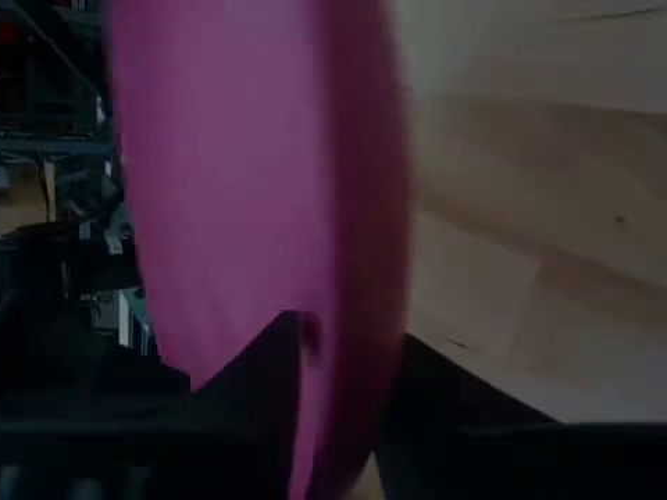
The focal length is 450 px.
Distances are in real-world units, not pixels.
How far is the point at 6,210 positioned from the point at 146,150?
7.544 ft

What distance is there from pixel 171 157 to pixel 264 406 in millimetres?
146

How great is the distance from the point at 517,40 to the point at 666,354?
0.371 feet

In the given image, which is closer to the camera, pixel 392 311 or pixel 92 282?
pixel 392 311

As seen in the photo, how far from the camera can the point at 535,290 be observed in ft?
0.549

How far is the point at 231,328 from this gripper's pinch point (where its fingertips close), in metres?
0.060

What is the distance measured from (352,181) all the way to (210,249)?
106mm

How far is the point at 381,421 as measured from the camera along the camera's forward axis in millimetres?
81

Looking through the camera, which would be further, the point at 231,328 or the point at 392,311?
the point at 231,328

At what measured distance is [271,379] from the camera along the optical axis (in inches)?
2.72

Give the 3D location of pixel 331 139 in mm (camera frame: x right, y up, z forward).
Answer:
(-1, 17, 70)

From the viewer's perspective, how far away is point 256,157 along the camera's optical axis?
0.127m

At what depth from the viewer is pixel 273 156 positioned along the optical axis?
4.67 inches

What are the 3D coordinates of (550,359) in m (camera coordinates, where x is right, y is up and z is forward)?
(0.076, -0.039, 0.165)

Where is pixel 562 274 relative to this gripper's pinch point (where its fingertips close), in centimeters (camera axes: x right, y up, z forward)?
(7.7, 1.2, 5.0)

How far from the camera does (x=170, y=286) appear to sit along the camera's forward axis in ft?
0.669

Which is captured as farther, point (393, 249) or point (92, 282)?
point (92, 282)

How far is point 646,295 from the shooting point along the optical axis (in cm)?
14.2

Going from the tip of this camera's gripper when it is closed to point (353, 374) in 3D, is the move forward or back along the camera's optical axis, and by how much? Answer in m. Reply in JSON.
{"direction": "back", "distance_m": 0.035}

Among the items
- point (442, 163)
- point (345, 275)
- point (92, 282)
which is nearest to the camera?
point (345, 275)

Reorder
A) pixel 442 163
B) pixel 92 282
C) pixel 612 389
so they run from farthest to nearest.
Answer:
pixel 92 282, pixel 442 163, pixel 612 389

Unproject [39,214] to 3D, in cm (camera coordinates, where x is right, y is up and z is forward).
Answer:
(-143.5, 17.4, 206.4)

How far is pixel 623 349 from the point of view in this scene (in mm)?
147

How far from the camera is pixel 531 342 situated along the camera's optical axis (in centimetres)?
17.0

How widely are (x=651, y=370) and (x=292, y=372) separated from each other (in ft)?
0.402

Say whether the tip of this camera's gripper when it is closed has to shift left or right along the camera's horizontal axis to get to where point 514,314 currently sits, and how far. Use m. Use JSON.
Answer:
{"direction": "right", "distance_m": 0.067}

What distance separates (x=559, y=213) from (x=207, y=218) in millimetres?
123
